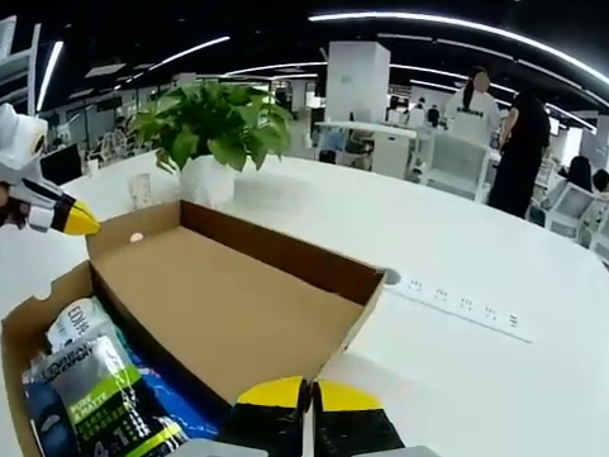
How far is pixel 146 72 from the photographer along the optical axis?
5.023 m

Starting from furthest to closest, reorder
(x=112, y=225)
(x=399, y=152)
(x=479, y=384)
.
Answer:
(x=399, y=152) → (x=112, y=225) → (x=479, y=384)

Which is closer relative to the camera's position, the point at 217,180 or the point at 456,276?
the point at 456,276

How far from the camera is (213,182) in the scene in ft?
1.944

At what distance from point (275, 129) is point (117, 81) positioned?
276.53 inches

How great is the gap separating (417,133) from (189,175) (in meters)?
2.774

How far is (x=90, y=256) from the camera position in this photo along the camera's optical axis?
249 mm

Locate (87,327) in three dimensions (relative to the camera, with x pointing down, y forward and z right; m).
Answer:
(0.088, 0.182, -0.210)

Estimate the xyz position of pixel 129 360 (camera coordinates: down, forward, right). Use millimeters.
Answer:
(99, 158, -139)

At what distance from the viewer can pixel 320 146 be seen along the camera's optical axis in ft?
13.534

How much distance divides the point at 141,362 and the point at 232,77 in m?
6.996

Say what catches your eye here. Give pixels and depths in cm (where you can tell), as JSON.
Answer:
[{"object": "soft pouch", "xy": [100, 396], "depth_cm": 12.2}, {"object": "white tabletop", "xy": [523, 396]}, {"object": "open shoe box", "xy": [42, 347]}, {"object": "power strip", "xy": [466, 309], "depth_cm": 31.6}]

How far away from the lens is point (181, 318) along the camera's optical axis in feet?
0.622

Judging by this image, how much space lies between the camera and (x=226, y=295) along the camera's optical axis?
0.221 m

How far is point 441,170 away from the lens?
183.2 centimetres

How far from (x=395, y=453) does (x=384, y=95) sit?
599.8 cm

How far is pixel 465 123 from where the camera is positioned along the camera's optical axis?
6.332 feet

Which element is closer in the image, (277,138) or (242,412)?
(242,412)
